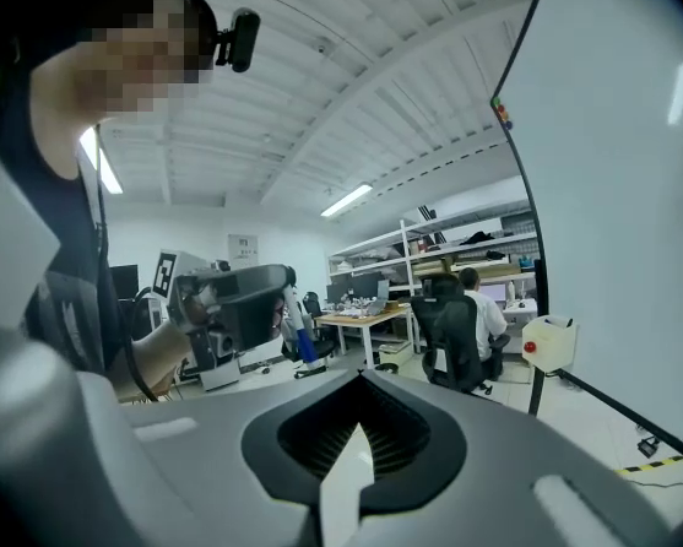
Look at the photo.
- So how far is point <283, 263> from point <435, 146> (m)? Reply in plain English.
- About 2.90 m apart.
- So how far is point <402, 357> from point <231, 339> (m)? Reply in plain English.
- About 2.39 m apart.
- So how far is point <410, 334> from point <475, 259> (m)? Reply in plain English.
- About 1.30 m apart.
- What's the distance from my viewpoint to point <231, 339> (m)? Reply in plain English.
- About 0.19 m.
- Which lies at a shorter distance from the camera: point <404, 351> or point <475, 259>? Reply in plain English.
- I'd say point <475, 259>.
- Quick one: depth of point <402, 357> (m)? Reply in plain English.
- 2.16 m or so.
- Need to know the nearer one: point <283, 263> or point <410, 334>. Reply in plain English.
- Point <410, 334> is nearer the lens.
